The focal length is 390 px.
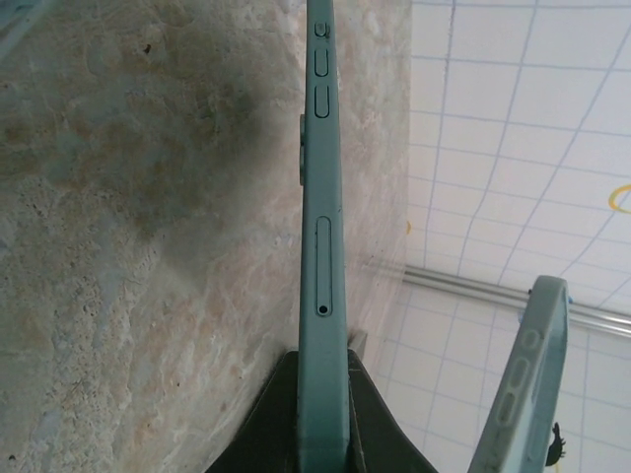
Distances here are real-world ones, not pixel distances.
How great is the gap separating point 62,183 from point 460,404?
79.8 centimetres

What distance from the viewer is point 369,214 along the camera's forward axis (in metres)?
0.38

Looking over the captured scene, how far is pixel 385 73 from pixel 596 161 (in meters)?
0.32

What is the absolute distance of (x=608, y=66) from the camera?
376mm

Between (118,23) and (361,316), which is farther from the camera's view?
(361,316)

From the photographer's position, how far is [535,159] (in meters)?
0.50

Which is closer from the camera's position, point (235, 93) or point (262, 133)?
point (235, 93)

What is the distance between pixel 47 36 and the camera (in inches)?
3.02

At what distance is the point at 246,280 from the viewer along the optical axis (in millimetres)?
176

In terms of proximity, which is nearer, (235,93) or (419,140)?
(235,93)

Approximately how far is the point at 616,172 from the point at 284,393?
0.57 meters

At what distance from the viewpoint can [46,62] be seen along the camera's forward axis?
7.7 cm

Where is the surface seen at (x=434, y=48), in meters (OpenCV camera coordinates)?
(0.131, -0.208, 0.420)

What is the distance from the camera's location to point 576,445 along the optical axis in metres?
0.67

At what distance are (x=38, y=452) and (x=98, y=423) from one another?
1.7 cm

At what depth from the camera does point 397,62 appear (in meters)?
0.36

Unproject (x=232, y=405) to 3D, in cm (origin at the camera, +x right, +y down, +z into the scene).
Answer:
(-4.0, 8.2, 18.8)

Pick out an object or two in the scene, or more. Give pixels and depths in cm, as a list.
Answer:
- phone (320, 247): 7.9 cm
- table (149, 247): 11.5 cm
